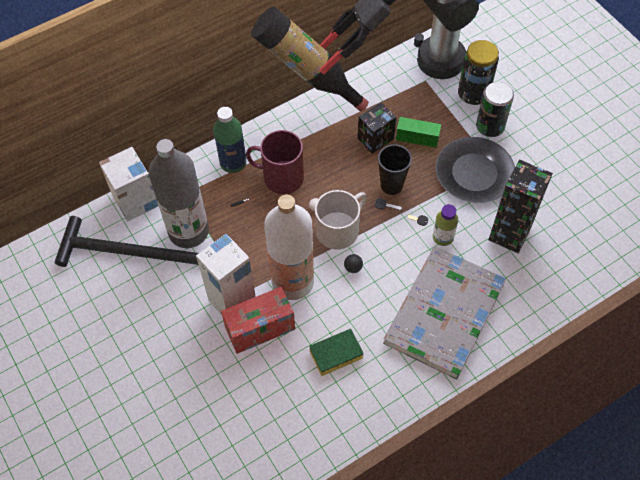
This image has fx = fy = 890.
* **distance camera to the hammer seen at <114, 247> (feet):** 6
* **closer to camera (the box seen at <376, 127> vs the surface at <389, 40>):** box seen at <376, 127>
* **farther from camera (the surface at <425, 11> vs the block seen at <418, 132>):** surface at <425, 11>
